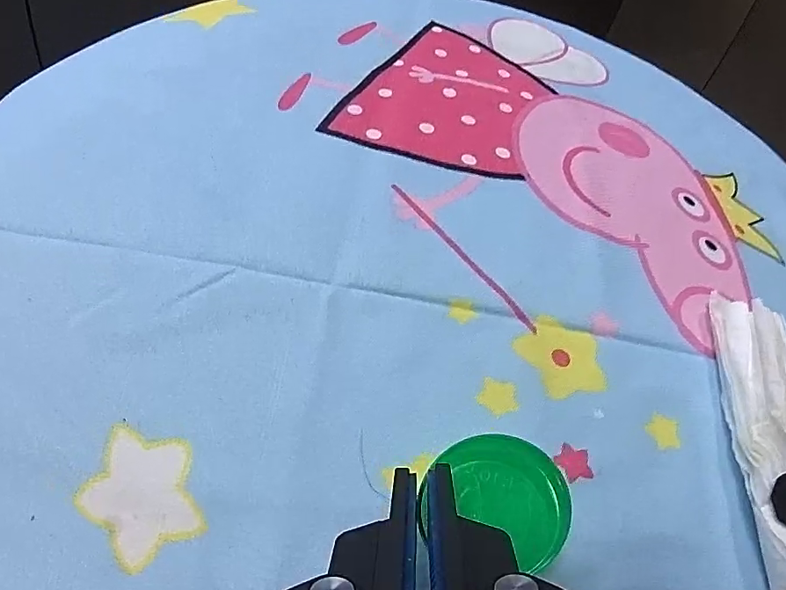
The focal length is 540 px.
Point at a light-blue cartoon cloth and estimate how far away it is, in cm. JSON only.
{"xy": [127, 294], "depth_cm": 15.3}
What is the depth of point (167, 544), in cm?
12.2
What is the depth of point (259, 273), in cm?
16.6
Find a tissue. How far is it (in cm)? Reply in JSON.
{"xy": [765, 417], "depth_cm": 15.2}
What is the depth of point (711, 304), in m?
0.194
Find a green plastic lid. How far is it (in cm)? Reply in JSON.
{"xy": [505, 500], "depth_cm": 12.9}
